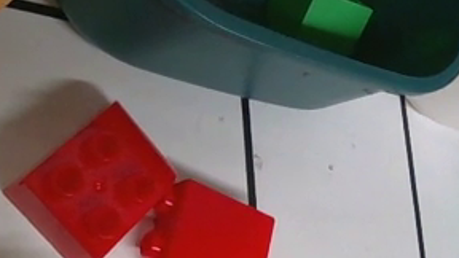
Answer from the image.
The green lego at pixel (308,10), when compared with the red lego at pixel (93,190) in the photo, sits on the right.
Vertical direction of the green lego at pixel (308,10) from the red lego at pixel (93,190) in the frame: up
